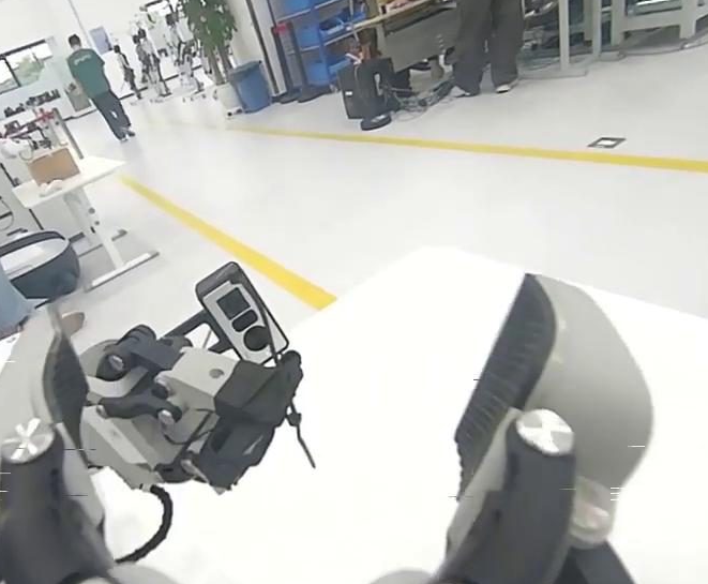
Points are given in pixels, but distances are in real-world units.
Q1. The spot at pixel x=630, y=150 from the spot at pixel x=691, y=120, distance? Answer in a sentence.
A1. The segment joining the spot at pixel x=630, y=150 and the spot at pixel x=691, y=120 has a length of 0.36 meters.

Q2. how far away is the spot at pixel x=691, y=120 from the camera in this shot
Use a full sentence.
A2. The camera's distance to the spot at pixel x=691, y=120 comes out to 2.53 meters.

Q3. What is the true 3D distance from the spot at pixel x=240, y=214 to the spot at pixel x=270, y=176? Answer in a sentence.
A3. Taking depth into account, the spot at pixel x=240, y=214 and the spot at pixel x=270, y=176 are 0.62 meters apart.

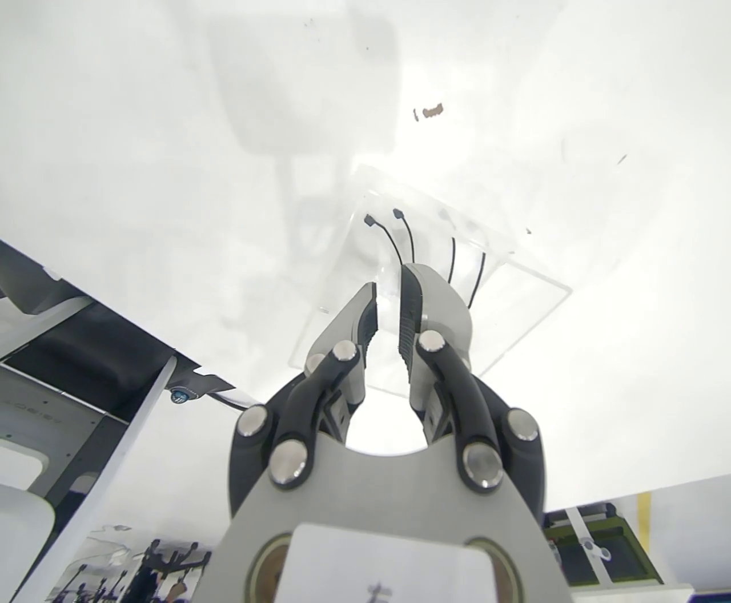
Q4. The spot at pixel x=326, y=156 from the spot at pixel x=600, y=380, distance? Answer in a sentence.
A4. The segment joining the spot at pixel x=326, y=156 and the spot at pixel x=600, y=380 has a length of 0.25 meters.

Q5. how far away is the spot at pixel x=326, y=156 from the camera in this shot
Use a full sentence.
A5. The camera's distance to the spot at pixel x=326, y=156 comes out to 0.11 meters.

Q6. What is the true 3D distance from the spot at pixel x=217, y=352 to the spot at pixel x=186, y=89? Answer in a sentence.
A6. Taking depth into account, the spot at pixel x=217, y=352 and the spot at pixel x=186, y=89 are 0.15 meters apart.

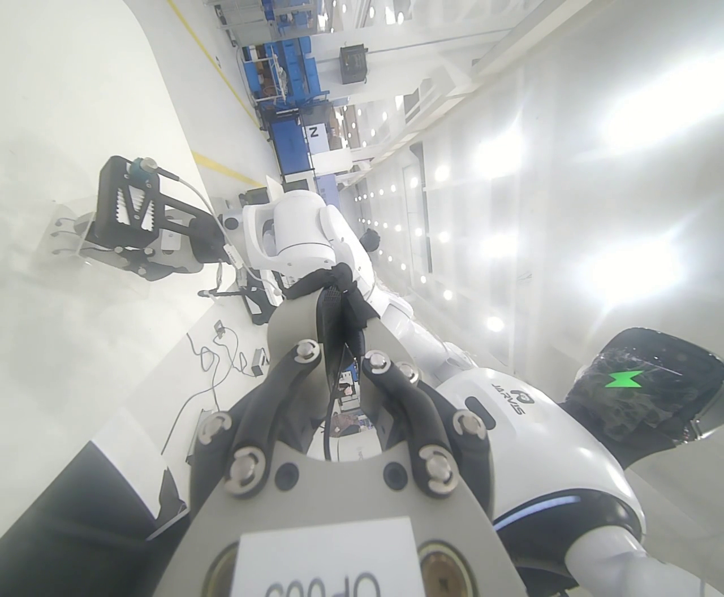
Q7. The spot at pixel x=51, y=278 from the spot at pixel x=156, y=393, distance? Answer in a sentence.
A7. The segment joining the spot at pixel x=51, y=278 and the spot at pixel x=156, y=393 has a length of 1.25 meters.

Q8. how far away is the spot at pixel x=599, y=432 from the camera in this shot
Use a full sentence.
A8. The camera's distance to the spot at pixel x=599, y=432 comes out to 0.45 meters.

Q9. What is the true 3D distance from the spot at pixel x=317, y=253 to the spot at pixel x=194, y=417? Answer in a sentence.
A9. Taking depth into account, the spot at pixel x=317, y=253 and the spot at pixel x=194, y=417 are 1.58 meters apart.

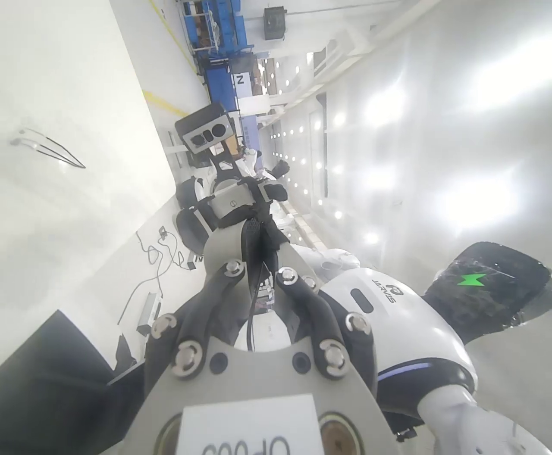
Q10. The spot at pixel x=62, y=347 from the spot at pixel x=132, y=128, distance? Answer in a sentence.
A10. The segment joining the spot at pixel x=62, y=347 and the spot at pixel x=132, y=128 has a length of 0.62 meters.

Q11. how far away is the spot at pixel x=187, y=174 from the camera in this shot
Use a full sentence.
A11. The camera's distance to the spot at pixel x=187, y=174 comes out to 2.89 meters.

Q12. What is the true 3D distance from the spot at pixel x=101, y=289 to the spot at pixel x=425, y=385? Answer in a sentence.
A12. Taking depth into account, the spot at pixel x=101, y=289 and the spot at pixel x=425, y=385 are 1.46 meters apart.

